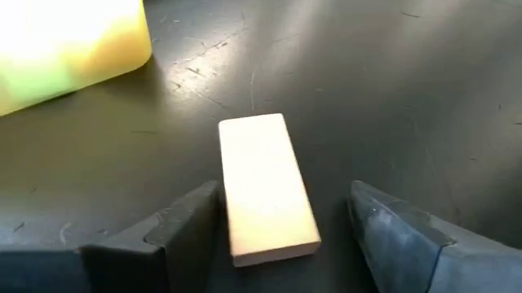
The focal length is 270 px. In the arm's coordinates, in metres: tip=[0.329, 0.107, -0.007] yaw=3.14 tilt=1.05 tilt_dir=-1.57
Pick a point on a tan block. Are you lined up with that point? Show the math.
Tan block: at (264, 187)
Where the gripper would land if lowered vertically: (287, 194)
Offset right in the image ≈ -0.009 m
Offset up in the image ≈ -0.005 m (measured in the arm's xy plane; from this camera angle, the point appears above the landing spot)
Image right, in the arm's axes = (cos(yaw), sin(yaw)) = (cos(3.14), sin(3.14)) = (-1.000, 0.002)
Image up, in the arm's axes = (-sin(yaw), cos(yaw)) = (-0.002, -1.000)
Move = offset right * image right + offset up * image up = -0.009 * (-1.000, 0.002) + (-0.005) * (-0.002, -1.000) = (0.009, 0.005) m
New position = tip + move = (0.329, 0.107) + (0.009, 0.005) = (0.338, 0.112) m
Length of the move = sqrt(0.009^2 + 0.005^2) = 0.010 m
Lined up (within 0.02 m)? 0.010 < 0.02, so yes
